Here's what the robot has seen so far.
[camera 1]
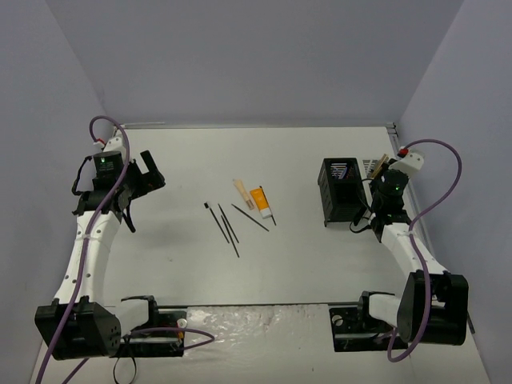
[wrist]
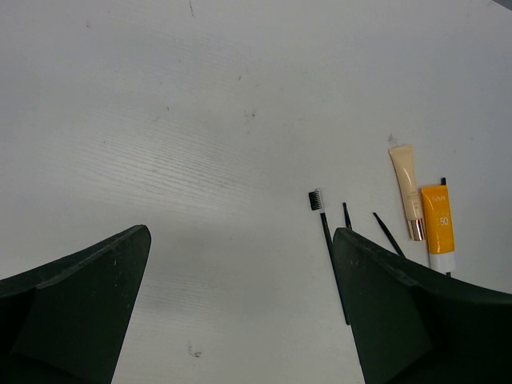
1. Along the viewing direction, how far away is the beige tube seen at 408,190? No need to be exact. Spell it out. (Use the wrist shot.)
Forty-one centimetres.
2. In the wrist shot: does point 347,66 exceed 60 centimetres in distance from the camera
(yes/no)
No.
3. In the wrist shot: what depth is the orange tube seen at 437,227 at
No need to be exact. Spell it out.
Forty-one centimetres.
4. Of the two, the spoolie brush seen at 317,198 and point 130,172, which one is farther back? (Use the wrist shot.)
The spoolie brush seen at 317,198.
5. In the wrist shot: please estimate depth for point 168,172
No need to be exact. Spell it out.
Thirty-three centimetres.
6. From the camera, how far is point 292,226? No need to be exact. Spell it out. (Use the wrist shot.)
Thirty-seven centimetres.
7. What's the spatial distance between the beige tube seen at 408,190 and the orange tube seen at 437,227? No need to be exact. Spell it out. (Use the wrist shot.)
Six centimetres.
